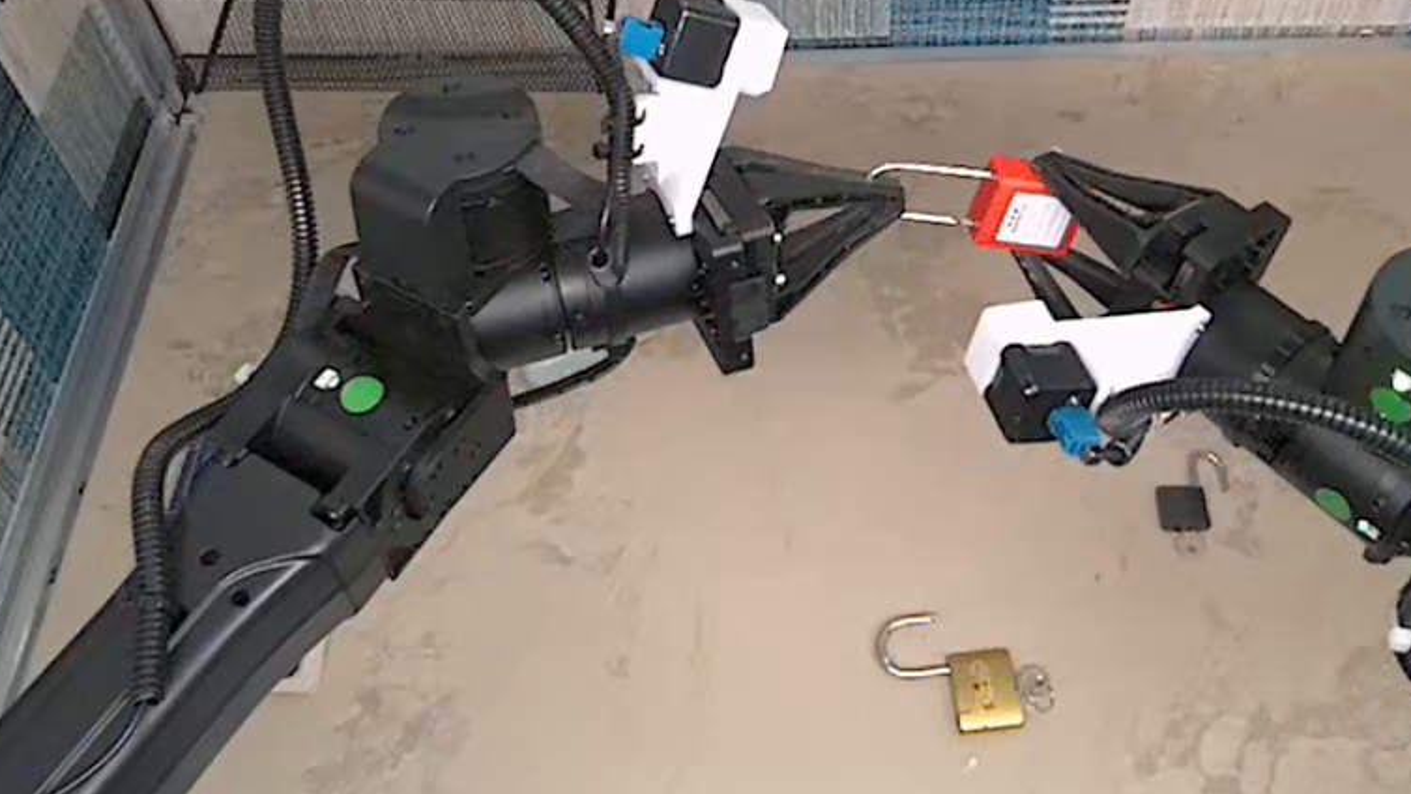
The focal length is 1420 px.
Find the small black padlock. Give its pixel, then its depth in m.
(1192, 504), 0.953 m
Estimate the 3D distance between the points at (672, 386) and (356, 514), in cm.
56.2
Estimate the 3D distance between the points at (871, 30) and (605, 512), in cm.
51.5
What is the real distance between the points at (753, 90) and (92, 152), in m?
0.813
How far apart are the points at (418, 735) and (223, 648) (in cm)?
45.1
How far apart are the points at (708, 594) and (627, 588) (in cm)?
5.3
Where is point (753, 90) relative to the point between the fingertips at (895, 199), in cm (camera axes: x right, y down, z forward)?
-6.1, -4.3, -7.0
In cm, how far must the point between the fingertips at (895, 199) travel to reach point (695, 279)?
10.4
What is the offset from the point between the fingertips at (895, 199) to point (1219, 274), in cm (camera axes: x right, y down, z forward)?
12.3, 2.9, -6.7
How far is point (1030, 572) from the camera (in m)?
0.930
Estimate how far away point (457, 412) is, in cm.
51.6
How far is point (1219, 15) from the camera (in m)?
1.269
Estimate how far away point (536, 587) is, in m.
0.930
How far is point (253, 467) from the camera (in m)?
0.491
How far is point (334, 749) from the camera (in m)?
0.858
